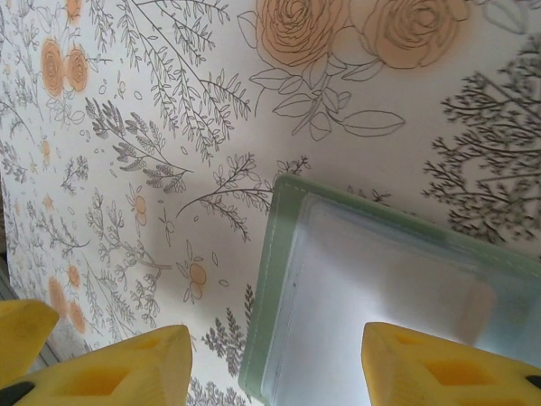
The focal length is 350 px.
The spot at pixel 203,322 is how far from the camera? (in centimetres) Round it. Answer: About 19 cm.
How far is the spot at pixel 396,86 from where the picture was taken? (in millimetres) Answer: About 105 mm.
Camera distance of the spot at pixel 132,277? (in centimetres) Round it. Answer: About 23 cm.
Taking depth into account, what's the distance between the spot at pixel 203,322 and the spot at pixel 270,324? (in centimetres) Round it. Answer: About 5 cm.
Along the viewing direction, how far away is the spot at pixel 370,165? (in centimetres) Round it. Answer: About 11 cm.
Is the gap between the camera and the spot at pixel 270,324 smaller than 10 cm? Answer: No.
